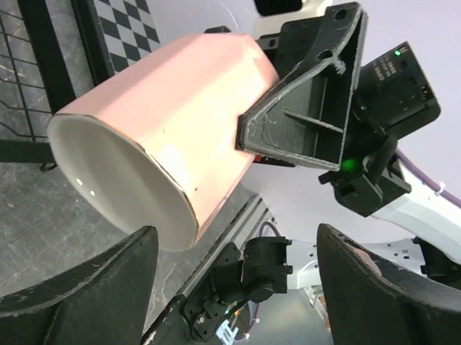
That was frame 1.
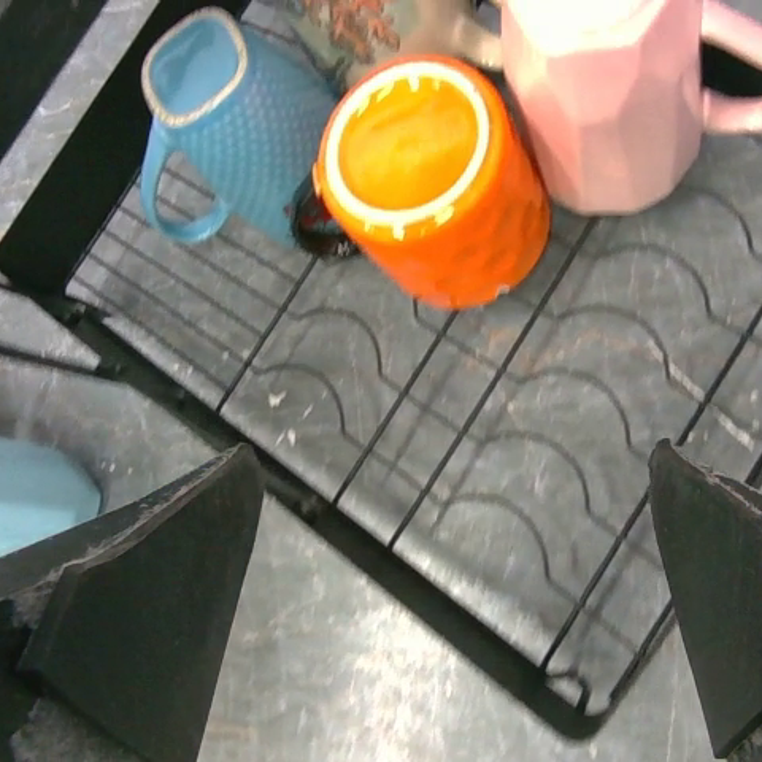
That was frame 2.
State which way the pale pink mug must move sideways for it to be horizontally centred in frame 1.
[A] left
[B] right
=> B
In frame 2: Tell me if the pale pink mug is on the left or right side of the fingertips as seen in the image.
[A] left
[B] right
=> B
